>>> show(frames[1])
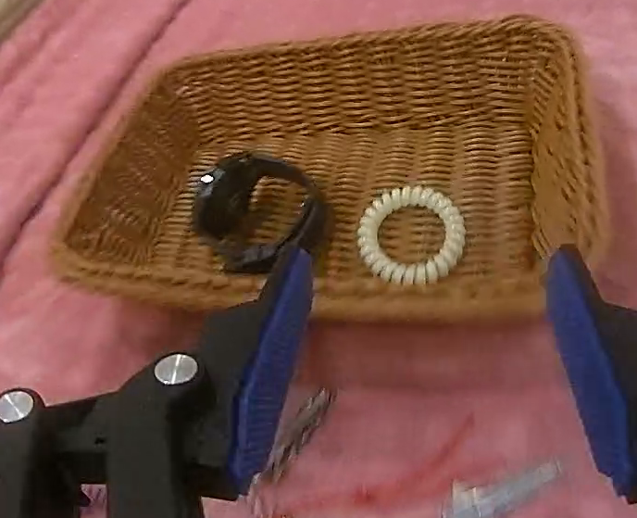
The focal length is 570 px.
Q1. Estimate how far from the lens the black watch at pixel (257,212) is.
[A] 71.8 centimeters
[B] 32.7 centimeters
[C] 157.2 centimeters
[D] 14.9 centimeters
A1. B

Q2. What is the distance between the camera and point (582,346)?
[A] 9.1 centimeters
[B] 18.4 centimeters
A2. A

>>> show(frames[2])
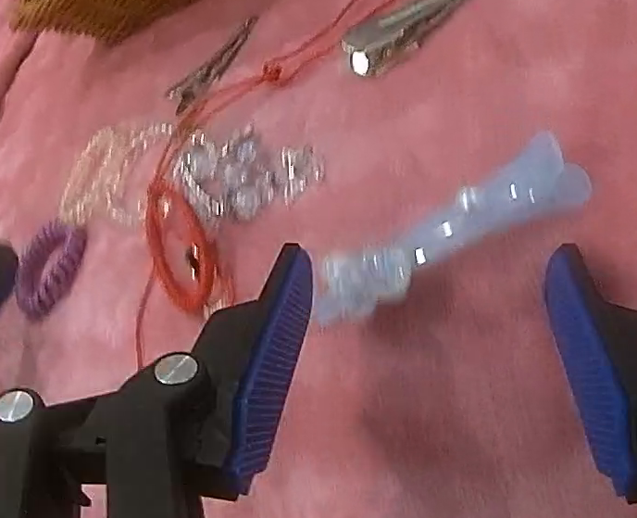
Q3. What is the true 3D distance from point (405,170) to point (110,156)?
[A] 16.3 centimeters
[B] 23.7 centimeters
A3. A

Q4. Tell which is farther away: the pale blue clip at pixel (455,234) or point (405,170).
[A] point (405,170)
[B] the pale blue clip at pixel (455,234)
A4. A

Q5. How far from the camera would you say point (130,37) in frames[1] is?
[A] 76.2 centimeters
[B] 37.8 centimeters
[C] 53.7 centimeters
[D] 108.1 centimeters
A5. C

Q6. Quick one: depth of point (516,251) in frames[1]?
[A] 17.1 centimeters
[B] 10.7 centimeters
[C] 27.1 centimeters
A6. C

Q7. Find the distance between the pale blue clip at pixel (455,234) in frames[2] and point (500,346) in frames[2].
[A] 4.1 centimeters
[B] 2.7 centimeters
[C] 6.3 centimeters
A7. B

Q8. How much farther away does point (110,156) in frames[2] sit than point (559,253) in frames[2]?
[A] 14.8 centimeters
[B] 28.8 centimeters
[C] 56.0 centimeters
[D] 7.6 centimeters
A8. A

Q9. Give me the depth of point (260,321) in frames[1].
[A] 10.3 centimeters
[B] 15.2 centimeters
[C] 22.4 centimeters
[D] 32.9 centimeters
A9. A

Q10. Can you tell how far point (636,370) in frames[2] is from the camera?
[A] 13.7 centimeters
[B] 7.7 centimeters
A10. B

